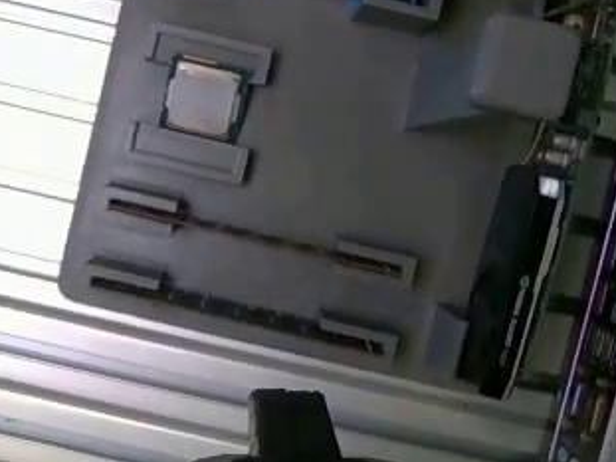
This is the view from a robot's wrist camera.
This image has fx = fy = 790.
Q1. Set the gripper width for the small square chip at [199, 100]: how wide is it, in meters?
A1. 0.036 m.

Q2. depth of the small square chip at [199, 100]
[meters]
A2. 0.362 m.

